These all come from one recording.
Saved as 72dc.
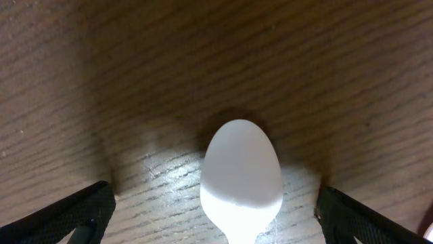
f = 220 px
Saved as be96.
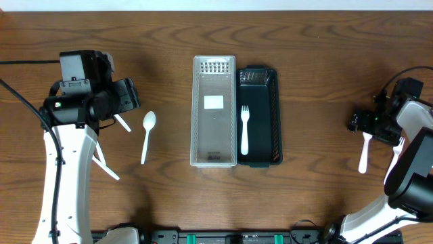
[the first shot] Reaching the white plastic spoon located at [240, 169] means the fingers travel 0.4 in right, 0.7 in up and 0.0 in back.
